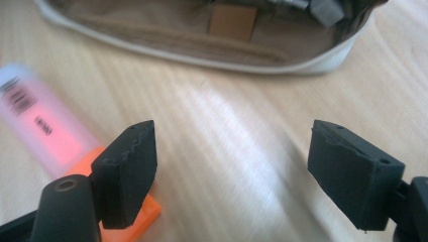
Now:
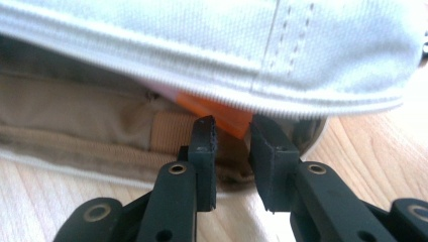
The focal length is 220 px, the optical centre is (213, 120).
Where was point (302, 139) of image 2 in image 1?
[346, 31]
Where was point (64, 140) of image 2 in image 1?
[133, 27]
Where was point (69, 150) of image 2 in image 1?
[138, 34]
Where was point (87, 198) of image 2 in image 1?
[150, 76]
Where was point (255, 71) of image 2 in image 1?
out of view
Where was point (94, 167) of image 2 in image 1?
[159, 48]
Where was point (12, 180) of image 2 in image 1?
[88, 61]
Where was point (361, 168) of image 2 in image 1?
[401, 69]
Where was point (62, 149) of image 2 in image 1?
[132, 33]
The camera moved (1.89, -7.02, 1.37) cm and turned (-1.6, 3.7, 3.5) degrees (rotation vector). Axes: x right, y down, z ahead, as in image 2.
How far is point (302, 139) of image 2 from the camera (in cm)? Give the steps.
Same point in image 1: (346, 31)
Lens distortion: small
With the camera's turn undone = (346, 31) rotated by (1.6, -3.7, -3.5) degrees = (323, 20)
Disparity in y = 20 - 139 = -119 px
Pixels from centre = 20 - 120 = -100 px
Depth = (focal length · move down - pixels from centre · move ahead) / disparity = (220 · (-7.02) - (-100) · 1.37) / (-119) = (-1544.4 - (-137)) / (-119) = -1407.4 / (-119) = 11.8 cm
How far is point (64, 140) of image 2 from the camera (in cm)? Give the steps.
Same point in image 1: (133, 27)
Lens distortion: small
With the camera's turn undone = (133, 27) rotated by (1.6, -3.7, -3.5) degrees = (109, 23)
Disparity in y = 23 - 140 = -117 px
Pixels from centre = 23 - 120 = -97 px
Depth = (focal length · move down - pixels from centre · move ahead) / disparity = (220 · (-7.02) - (-97) · 1.37) / (-117) = (-1544.4 - (-132.89)) / (-117) = -1411.51 / (-117) = 12.1 cm
